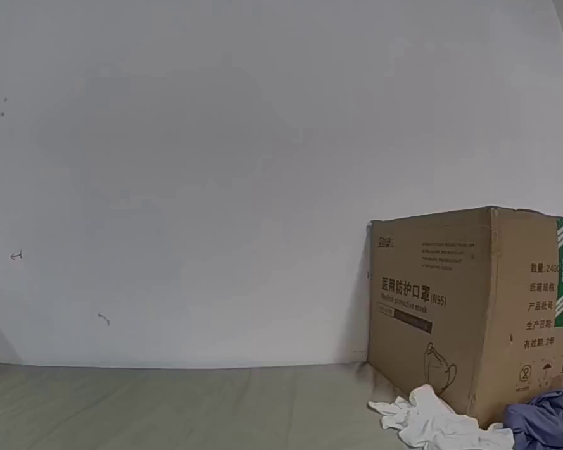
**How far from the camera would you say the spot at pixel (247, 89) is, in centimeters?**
about 120.0cm

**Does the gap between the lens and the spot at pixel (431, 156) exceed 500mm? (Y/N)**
Y

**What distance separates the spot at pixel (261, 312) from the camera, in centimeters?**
about 116.5cm

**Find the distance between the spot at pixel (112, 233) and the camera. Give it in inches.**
about 43.2in

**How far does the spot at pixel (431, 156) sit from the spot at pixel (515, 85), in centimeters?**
about 65.6cm

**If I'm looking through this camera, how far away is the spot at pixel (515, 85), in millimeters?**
about 1394mm

